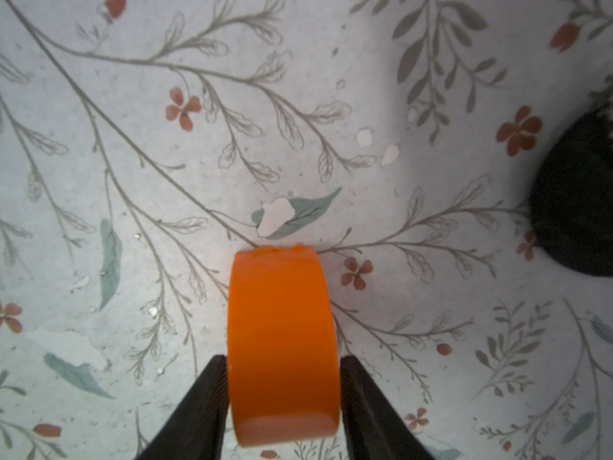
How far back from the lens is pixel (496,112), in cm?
10.4 centimetres.
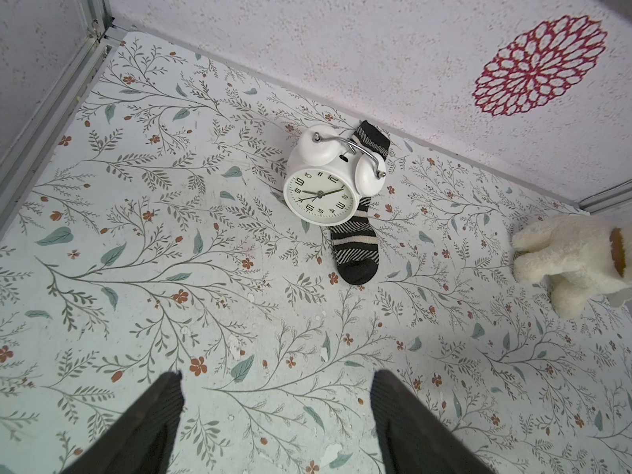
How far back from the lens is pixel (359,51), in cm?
47.2 centimetres.
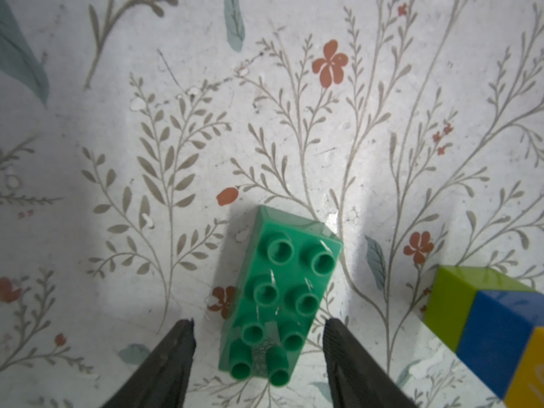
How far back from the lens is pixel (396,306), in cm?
11.2 centimetres.
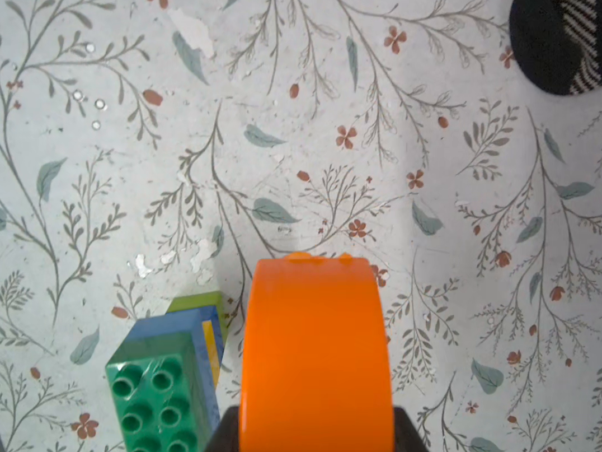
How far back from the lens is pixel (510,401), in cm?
30.0 centimetres.
